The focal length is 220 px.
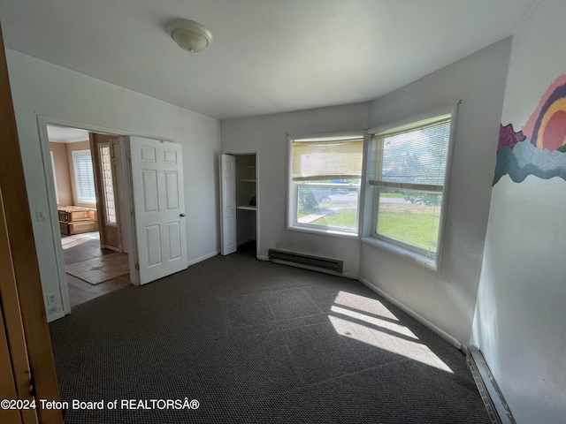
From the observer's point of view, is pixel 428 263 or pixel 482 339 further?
pixel 428 263

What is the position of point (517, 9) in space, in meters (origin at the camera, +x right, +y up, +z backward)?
(1.43, 1.23, -1.35)

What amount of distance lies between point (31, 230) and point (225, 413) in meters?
1.53

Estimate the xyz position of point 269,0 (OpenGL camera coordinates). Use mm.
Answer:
(-81, 1248, -1306)

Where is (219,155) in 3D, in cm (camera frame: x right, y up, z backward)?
(-113, 100, -396)

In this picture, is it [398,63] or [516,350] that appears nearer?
[516,350]

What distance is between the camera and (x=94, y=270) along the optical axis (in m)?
3.50

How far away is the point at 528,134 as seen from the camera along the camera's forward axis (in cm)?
135

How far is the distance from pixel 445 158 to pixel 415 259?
102cm

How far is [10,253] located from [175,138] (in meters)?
3.21

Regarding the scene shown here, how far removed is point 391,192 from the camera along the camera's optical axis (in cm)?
273

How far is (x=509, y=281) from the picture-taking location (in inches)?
55.9

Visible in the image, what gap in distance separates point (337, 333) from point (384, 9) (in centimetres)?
256

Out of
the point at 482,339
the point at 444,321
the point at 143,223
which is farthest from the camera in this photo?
the point at 143,223

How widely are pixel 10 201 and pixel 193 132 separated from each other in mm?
3413

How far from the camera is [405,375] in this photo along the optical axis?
169 cm

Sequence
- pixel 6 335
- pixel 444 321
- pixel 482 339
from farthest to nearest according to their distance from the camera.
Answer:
pixel 444 321 → pixel 482 339 → pixel 6 335

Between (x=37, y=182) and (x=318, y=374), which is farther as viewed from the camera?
(x=37, y=182)

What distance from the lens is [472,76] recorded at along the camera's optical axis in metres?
1.80

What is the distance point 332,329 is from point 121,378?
1775 millimetres

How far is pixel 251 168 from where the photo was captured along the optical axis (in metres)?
4.84

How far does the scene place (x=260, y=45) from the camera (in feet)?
5.71

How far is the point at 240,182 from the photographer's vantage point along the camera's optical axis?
4.62 metres
